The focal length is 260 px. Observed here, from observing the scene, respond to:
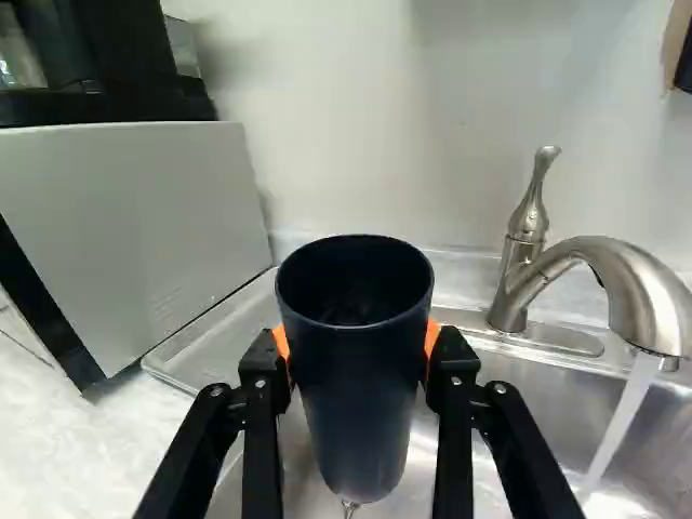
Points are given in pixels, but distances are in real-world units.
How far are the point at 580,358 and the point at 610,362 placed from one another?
0.04 metres

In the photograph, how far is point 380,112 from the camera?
44.2 cm

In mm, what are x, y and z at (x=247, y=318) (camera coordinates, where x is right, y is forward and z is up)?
(-205, 487, -93)

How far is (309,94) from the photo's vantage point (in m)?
0.47

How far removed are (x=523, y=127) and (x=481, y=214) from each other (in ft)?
0.46

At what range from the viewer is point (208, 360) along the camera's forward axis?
0.39 m

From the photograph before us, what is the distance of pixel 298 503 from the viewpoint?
0.34m

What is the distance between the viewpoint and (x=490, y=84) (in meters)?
0.37

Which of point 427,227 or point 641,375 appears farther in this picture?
point 427,227

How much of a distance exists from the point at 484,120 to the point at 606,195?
0.21 meters

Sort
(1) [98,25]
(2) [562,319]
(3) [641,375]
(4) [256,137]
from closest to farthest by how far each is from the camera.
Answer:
(3) [641,375] → (1) [98,25] → (2) [562,319] → (4) [256,137]

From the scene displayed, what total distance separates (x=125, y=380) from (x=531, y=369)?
0.58m

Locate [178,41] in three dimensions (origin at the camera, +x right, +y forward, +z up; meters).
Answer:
(-0.278, 0.394, 0.357)

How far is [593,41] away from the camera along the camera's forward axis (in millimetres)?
312

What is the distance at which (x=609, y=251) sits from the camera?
0.20 meters

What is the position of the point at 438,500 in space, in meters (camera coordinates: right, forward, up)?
(0.026, 0.079, -0.072)

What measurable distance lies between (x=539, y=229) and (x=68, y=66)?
0.60m

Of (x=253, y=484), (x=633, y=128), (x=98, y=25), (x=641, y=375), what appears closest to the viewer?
(x=253, y=484)

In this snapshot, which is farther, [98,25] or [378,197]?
[378,197]

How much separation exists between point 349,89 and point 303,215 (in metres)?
0.26

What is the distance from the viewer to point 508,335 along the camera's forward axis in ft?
1.26

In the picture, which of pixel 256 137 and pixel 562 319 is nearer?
pixel 562 319

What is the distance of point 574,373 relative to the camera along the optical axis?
352mm
